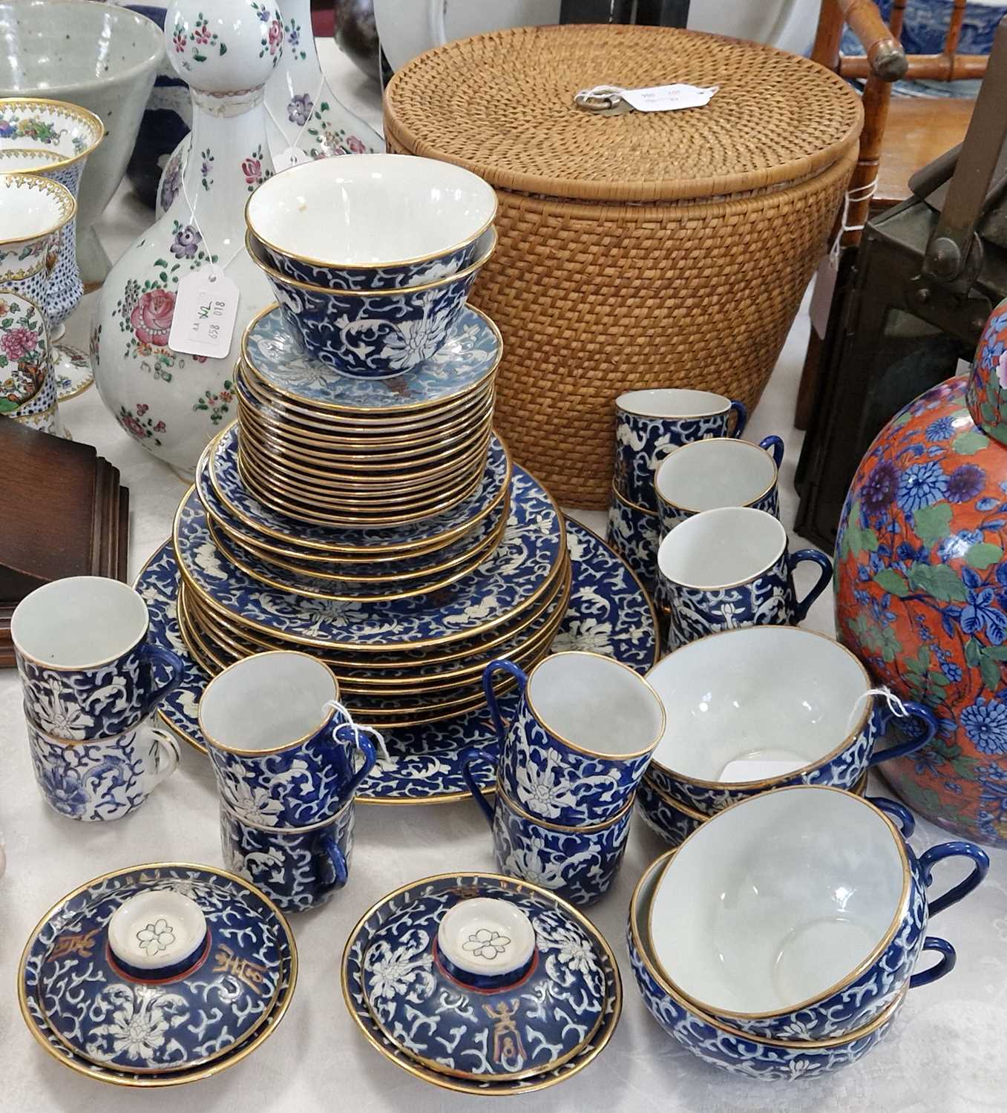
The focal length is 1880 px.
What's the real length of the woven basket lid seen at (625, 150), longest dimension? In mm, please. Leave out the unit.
270
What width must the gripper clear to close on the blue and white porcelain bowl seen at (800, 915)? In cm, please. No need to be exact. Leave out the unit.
11
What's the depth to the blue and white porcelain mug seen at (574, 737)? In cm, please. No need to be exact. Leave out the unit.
88
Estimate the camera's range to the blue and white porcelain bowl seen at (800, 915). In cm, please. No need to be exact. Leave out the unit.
86
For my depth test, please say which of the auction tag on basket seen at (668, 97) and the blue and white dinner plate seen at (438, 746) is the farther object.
auction tag on basket
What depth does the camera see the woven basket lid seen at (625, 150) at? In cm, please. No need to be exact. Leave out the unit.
102
